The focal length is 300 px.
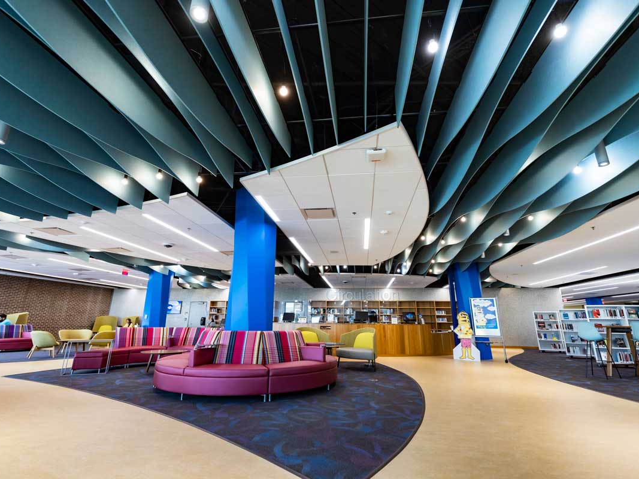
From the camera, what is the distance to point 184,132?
399 centimetres

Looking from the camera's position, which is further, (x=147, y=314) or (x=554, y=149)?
(x=147, y=314)

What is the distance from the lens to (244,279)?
18.8ft

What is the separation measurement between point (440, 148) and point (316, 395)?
12.9 feet

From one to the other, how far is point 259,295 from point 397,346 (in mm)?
6890

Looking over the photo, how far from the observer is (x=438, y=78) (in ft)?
9.31

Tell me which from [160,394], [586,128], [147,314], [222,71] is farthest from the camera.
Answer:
[147,314]

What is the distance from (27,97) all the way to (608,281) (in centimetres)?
1756

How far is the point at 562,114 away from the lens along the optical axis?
10.8 feet

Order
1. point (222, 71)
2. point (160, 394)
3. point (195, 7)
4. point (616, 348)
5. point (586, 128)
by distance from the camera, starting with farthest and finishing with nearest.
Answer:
point (616, 348) → point (160, 394) → point (586, 128) → point (222, 71) → point (195, 7)

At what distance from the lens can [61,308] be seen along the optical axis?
16193 millimetres

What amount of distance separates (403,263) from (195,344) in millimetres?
7485

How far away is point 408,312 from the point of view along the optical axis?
572 inches

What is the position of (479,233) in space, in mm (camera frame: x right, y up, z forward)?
(3949, 154, 7331)

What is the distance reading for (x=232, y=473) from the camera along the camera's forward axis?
2.09 meters

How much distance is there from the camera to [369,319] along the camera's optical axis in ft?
36.3

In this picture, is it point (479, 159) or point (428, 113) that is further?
point (479, 159)

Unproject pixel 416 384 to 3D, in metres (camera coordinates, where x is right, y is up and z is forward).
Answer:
(1.74, -2.58, 5.36)

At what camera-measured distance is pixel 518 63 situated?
8.44 feet

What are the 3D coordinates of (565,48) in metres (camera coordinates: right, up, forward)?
(2.11, 1.64, 2.52)

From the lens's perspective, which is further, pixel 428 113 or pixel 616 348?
pixel 616 348

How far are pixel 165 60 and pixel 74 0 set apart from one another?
3.51ft

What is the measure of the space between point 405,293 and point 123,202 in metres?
12.9
